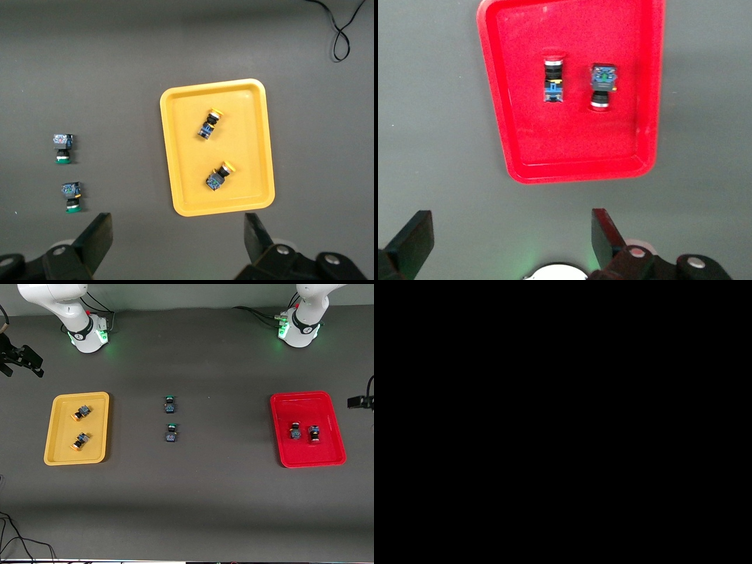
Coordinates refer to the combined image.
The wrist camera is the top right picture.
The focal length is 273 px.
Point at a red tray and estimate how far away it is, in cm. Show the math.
Position in the image: (514, 93)
Edge pixels: (492, 94), (660, 70)
Apparent size = √((660 - 492)² + (94 - 70)²) = 170 px
Actual size ≈ 26.9 cm
Distance = focal length × actual size / apparent size = 273 × 26.9 / 170 = 43.2 cm
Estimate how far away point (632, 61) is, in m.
0.44
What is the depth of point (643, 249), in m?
0.10
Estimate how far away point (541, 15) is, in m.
0.42
